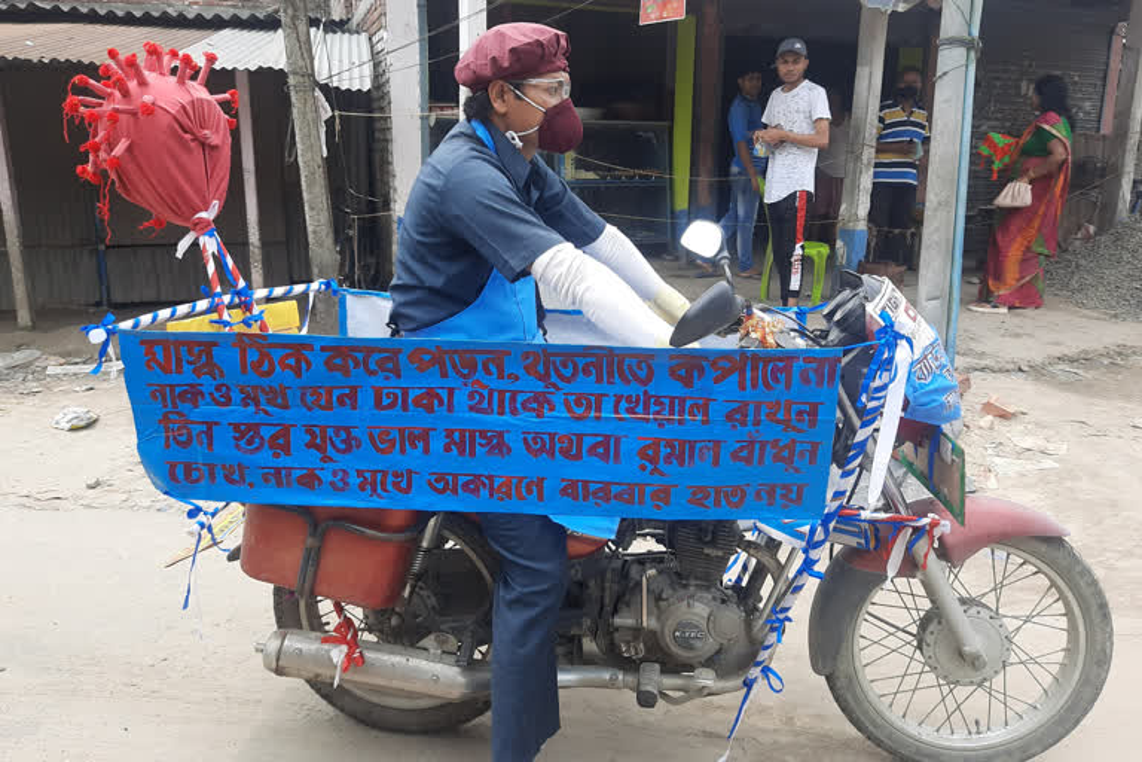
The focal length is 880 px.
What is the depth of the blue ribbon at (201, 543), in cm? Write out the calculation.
Endpoints: (185, 501), (185, 611)
Actual size ≈ 28.5 cm
Size in pixels = 611 − 501 = 110 px
Depth = focal length × actual size / size in pixels = 880 × 28.5 / 110 = 228.0 cm
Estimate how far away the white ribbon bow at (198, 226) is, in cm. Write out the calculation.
Endpoints: (175, 249), (220, 205)
Actual size ≈ 16.7 cm
Size in pixels = √((220 − 175)² + (249 − 205)²) = 63 px
Depth = focal length × actual size / size in pixels = 880 × 16.7 / 63 = 233.3 cm
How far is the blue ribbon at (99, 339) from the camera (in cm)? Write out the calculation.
Endpoints: (109, 312), (91, 374)
Actual size ≈ 15.1 cm
Size in pixels = √((109 − 91)² + (374 − 312)²) = 65 px
Depth = focal length × actual size / size in pixels = 880 × 15.1 / 65 = 204.4 cm
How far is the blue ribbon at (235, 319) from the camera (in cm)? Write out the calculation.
Endpoints: (209, 319), (266, 319)
Actual size ≈ 16.8 cm
Size in pixels = 266 − 209 = 57 px
Depth = focal length × actual size / size in pixels = 880 × 16.8 / 57 = 259.4 cm
